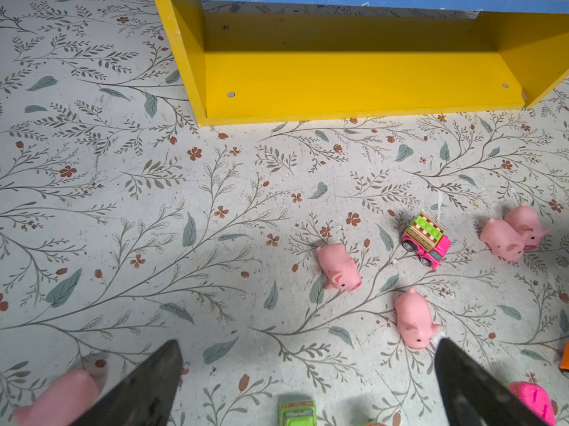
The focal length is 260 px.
I'd like to know the width of the pink pig at column 417, row 327.
Options: 0.4 inches | 0.2 inches | 1.3 inches | 0.7 inches
1.3 inches

Give me the range from the camera to the pink pig at column 417, row 327.
Options: 8.9 inches | 33.9 inches | 17.4 inches | 66.3 inches
8.9 inches

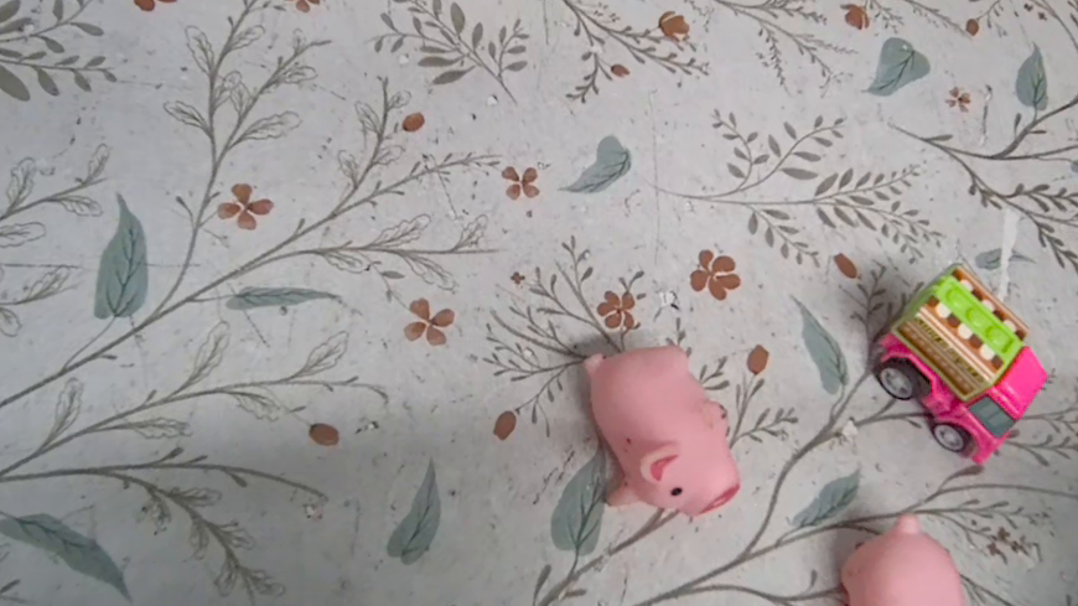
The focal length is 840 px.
Give me the range from the camera to the pink pig at column 657, row 418.
Options: 4.5 inches | 1.2 inches | 2.3 inches | 8.6 inches
8.6 inches

